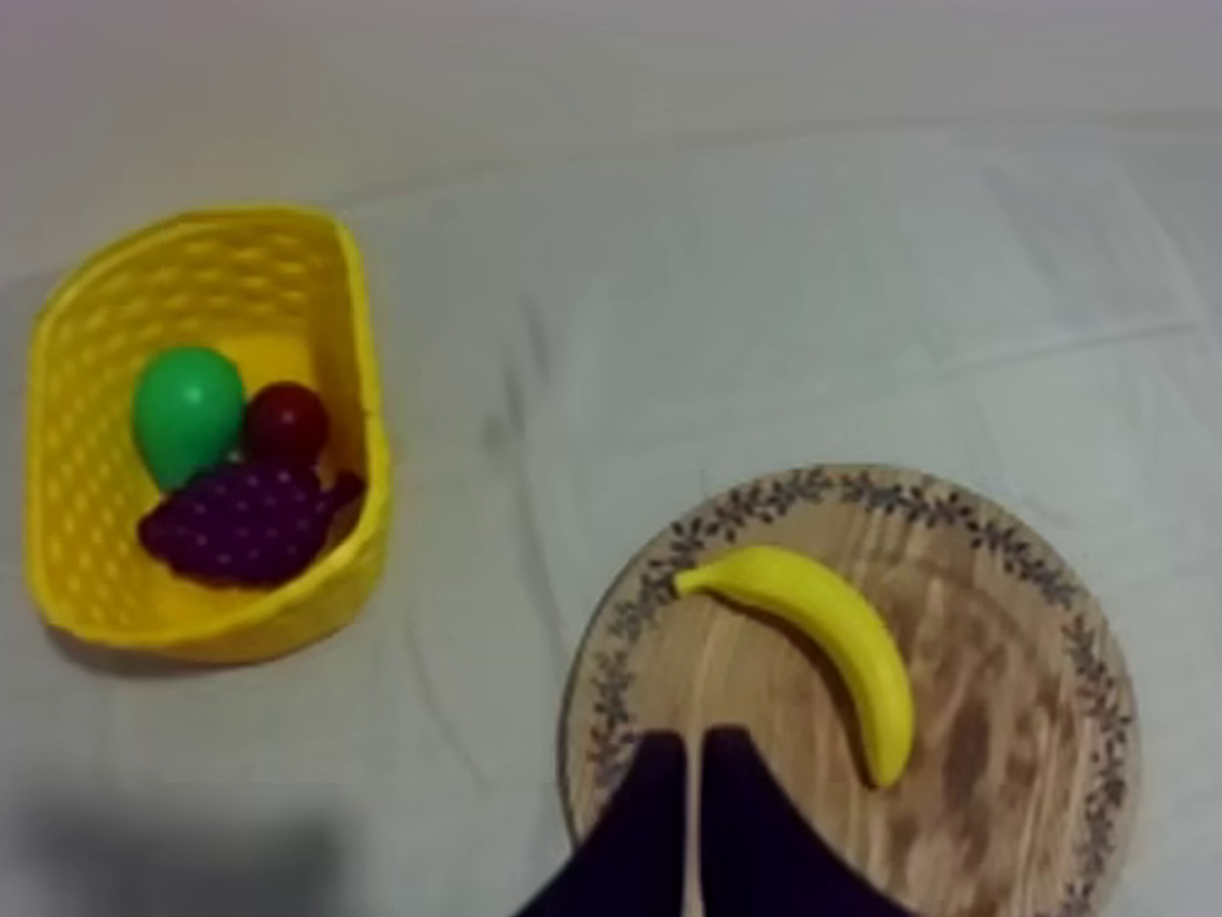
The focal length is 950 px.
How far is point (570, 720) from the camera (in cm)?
48.3
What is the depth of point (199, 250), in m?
0.488
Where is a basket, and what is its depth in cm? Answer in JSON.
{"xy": [81, 588], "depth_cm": 41.4}
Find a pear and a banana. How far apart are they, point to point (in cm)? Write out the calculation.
Pear: at (189, 412), depth ≈ 48.0 cm
Banana: at (849, 627), depth ≈ 49.7 cm
Offset in the image plane ≈ 38.3 cm
Depth offset = 49.7 - 48.0 = 1.7 cm
Total distance = sqrt(offset in the image plane^2 + depth offset^2) = sqrt(38.3^2 + 1.7^2) = 38.3 cm
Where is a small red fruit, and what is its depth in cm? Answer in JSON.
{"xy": [287, 421], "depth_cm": 50.0}
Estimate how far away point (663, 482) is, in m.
0.556
